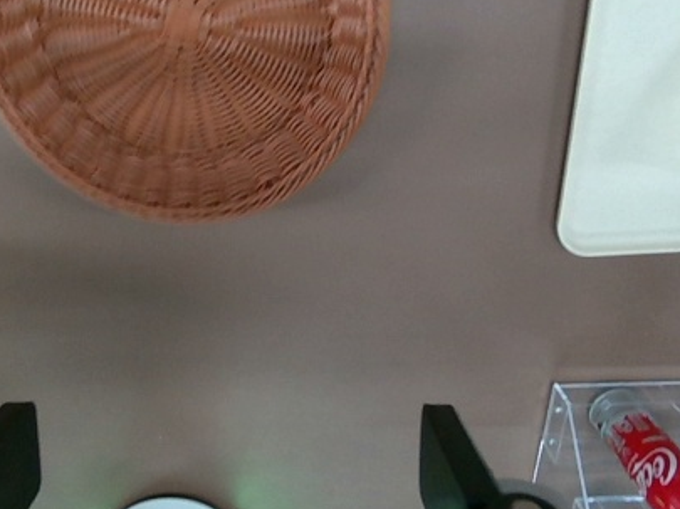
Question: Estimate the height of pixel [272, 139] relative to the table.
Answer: 2.1 centimeters

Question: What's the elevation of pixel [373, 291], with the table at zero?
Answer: 0.0 centimeters

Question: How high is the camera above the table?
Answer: 51.7 centimeters

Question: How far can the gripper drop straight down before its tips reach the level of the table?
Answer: 38.9 centimeters

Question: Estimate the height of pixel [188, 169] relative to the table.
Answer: 2.1 centimeters

